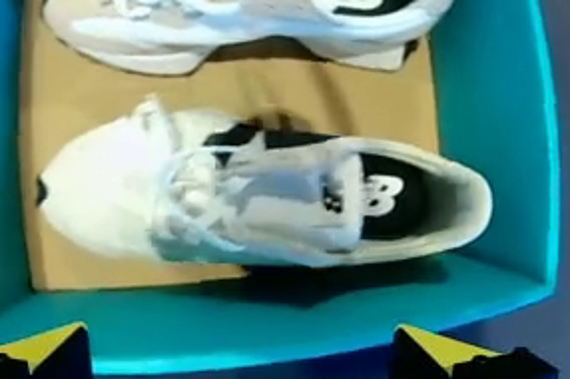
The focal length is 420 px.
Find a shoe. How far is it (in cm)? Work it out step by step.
Pixel: (186, 186)
Endpoints: (259, 264), (270, 130)
Apparent size = √((270 − 259)² + (264 − 130)²) = 134 px
Physical size ≈ 8.0 cm
Depth = focal length × physical size / apparent size = 420 × 8.0 / 134 = 25.1 cm
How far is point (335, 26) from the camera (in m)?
0.237
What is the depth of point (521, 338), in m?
0.354
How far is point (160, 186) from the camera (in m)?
0.233
